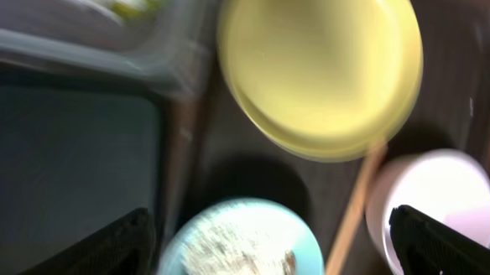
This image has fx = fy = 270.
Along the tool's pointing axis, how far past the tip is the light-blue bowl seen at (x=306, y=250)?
104 mm
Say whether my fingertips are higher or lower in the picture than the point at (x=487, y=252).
Higher
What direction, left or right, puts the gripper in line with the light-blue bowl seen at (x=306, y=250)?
Right
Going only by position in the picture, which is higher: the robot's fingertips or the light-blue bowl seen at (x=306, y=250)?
The robot's fingertips
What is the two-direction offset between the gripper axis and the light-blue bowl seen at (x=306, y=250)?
Right 34 mm / down 143 mm
